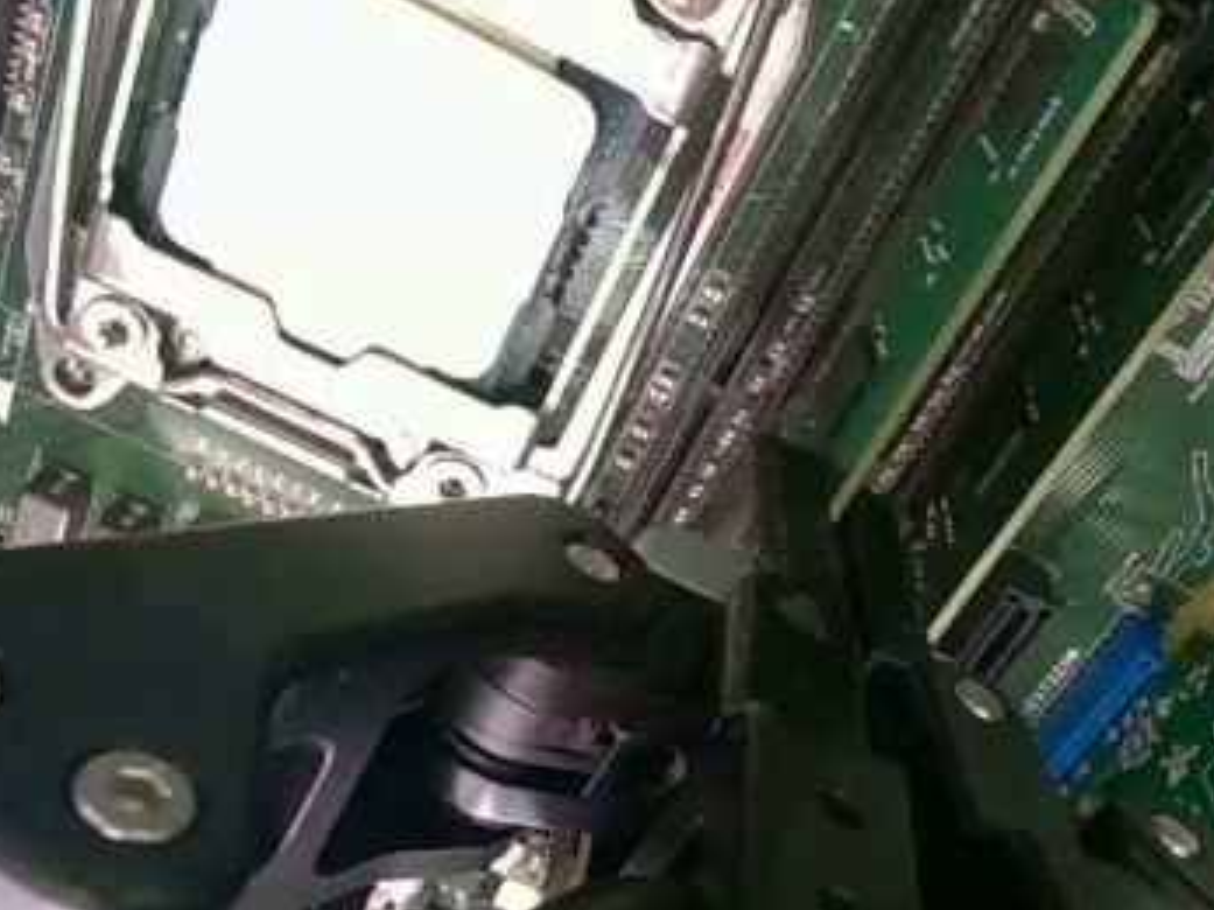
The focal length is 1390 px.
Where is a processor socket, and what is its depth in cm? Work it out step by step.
Location: (418, 117)
Opposite edges: (68, 75), (741, 187)
Size in the image = √((741 - 68)² + (187 - 75)²) = 682 px
Actual size ≈ 7.8 cm
Depth = focal length · actual size / size in the image = 1390 · 7.8 / 682 = 15.9 cm
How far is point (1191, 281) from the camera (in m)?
0.13
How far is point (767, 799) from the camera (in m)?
0.09
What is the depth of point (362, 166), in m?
0.16
